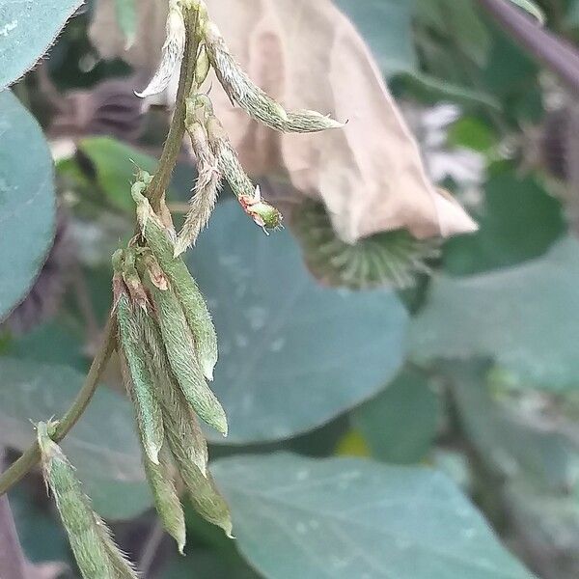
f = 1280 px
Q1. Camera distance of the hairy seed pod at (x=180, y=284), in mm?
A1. About 137 mm

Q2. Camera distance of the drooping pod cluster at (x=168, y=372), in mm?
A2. About 139 mm

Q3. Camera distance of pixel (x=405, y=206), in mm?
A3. About 206 mm

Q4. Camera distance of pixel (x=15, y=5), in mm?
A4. About 144 mm

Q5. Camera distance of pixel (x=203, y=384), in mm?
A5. About 136 mm

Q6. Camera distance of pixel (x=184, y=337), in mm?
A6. About 136 mm

